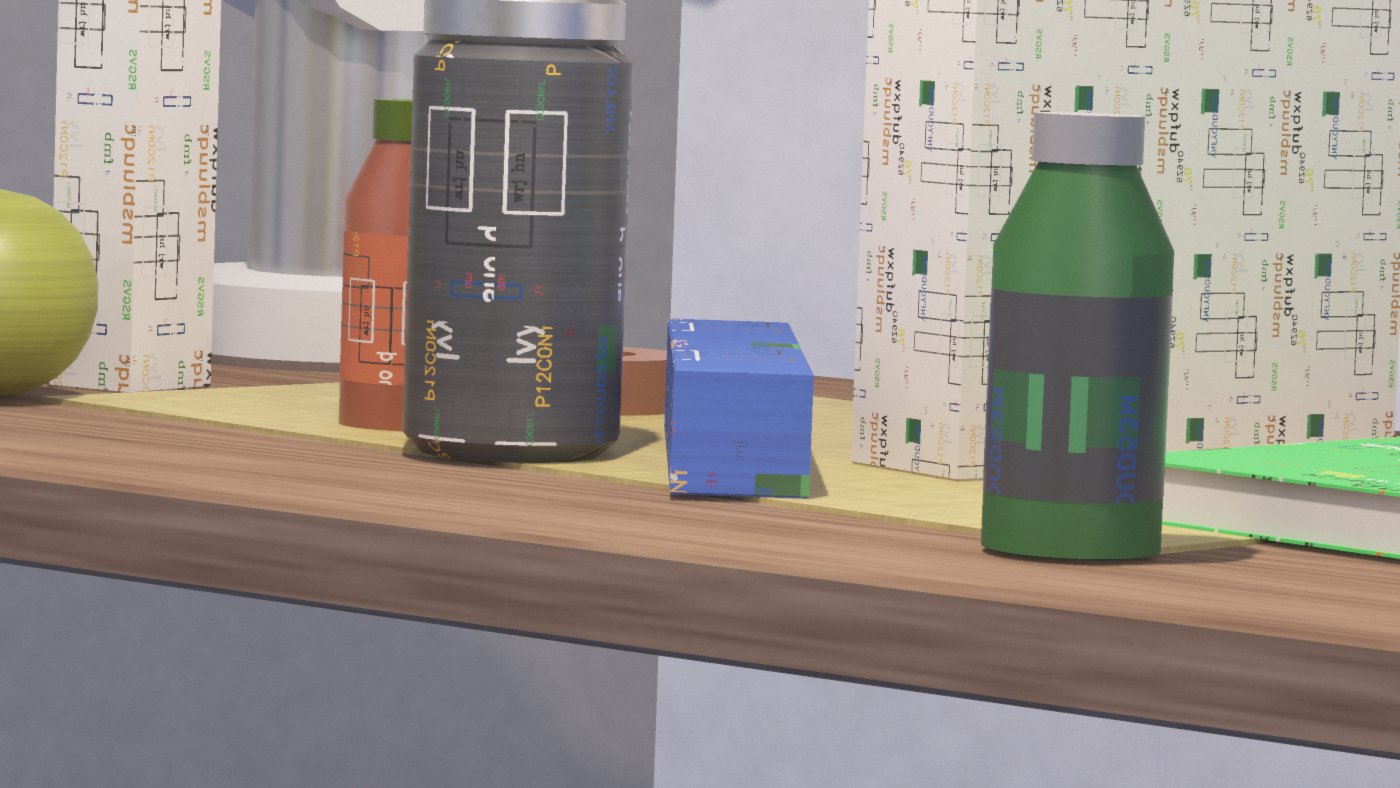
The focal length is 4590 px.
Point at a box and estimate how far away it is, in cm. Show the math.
Pixel: (737, 409)
Opposite edges: (665, 406), (812, 411)
Apparent span = sqrt((812 - 665)**2 + (411 - 406)**2) = 147 px
True span ~ 4.3 cm
Distance = focal length * true span / apparent span = 4590 * 4.3 / 147 = 134.3 cm
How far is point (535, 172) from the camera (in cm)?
140.4
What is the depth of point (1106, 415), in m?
1.22
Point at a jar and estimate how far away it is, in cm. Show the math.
Pixel: (517, 230)
Opposite edges: (409, 226), (626, 233)
Apparent span = sqrt((626 - 409)**2 + (233 - 226)**2) = 217 px
True span ~ 6.7 cm
Distance = focal length * true span / apparent span = 4590 * 6.7 / 217 = 141.7 cm
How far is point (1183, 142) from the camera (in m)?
1.45
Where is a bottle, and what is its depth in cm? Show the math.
Pixel: (1079, 350)
Opposite edges: (1069, 557), (1090, 113)
Apparent span = sqrt((1090 - 1069)**2 + (557 - 113)**2) = 444 px
True span ~ 11.8 cm
Distance = focal length * true span / apparent span = 4590 * 11.8 / 444 = 122.0 cm
